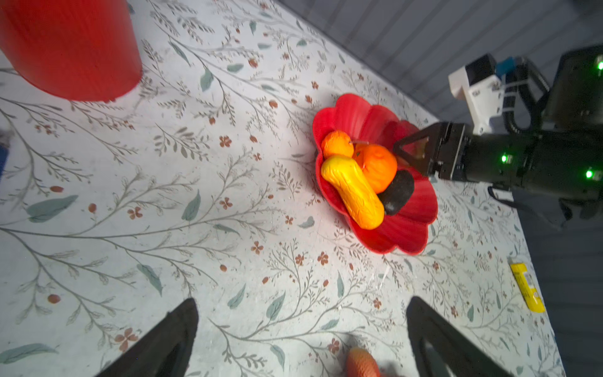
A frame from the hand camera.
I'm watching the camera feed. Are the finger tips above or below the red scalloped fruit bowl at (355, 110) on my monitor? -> below
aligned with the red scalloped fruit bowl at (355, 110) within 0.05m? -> no
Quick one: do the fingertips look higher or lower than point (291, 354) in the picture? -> higher
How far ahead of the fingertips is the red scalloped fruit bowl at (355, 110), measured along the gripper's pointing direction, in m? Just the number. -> 0.319
